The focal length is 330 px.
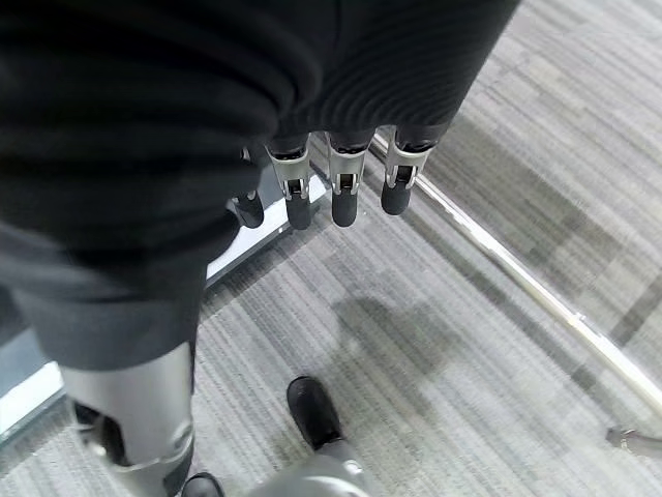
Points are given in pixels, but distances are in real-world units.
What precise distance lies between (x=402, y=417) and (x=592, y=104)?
0.778 meters

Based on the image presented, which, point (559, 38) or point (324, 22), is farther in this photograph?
point (559, 38)

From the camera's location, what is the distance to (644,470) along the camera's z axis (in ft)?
1.720

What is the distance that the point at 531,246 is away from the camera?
62.6 centimetres

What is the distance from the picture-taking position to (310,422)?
1.710 feet

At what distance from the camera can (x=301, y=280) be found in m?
0.621

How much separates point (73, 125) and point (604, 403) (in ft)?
2.562

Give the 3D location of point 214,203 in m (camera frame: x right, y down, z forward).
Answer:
(-0.019, -0.012, 0.062)

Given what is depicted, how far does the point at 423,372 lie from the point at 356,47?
0.596 meters

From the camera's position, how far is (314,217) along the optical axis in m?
0.652

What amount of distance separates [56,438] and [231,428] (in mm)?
302

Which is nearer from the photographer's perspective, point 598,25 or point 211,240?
point 211,240

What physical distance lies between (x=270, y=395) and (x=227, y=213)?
1.846 feet

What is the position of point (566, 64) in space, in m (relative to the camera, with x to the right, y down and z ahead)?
(0.572, -0.453, 0.728)

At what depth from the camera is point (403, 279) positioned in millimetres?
616

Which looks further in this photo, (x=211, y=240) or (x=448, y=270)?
(x=448, y=270)

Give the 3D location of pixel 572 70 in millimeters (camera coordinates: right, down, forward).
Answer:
(583, -437, 724)

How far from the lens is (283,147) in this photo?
0.385 ft

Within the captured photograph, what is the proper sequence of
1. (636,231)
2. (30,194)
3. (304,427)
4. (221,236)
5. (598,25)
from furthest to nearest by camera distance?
1. (598,25)
2. (636,231)
3. (304,427)
4. (221,236)
5. (30,194)

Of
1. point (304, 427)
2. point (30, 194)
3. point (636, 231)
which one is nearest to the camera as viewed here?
point (30, 194)

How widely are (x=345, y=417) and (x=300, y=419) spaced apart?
3.30 inches

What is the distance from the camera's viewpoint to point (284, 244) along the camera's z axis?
63.9 centimetres

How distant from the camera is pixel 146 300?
6.0 cm
